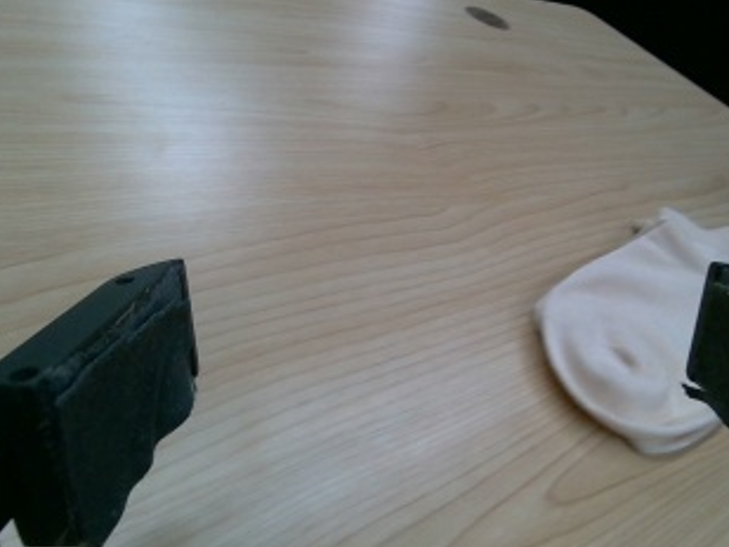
* **3D dist the sock seen at (633, 343) to the point at (38, 248) (m):** 0.226
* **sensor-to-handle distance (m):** No handle visible
